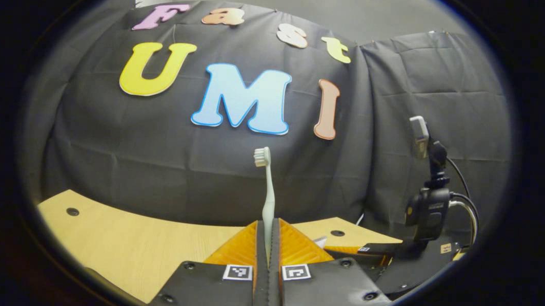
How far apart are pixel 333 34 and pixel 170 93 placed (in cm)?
120.0

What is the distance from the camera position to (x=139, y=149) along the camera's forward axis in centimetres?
48.9

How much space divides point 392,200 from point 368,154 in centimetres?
37.1

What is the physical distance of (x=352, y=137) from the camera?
0.893 m

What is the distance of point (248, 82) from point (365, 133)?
0.763 metres

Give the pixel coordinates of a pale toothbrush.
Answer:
(267,183)

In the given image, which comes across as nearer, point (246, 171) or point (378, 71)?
point (246, 171)

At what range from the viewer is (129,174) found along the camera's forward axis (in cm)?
46.3

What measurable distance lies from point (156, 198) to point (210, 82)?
0.604 meters

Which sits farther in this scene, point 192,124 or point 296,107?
point 296,107

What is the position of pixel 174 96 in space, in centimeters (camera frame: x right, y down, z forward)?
(-40.5, -26.2, 55.0)

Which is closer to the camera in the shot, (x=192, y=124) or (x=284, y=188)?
(x=192, y=124)

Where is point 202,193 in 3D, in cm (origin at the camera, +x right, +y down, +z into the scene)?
(-27.8, 18.5, 59.7)

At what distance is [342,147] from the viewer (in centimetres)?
88.5

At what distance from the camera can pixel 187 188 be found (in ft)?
1.881

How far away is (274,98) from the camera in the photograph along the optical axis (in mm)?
724

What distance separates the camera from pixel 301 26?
2.530 feet

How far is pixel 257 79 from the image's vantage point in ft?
2.263
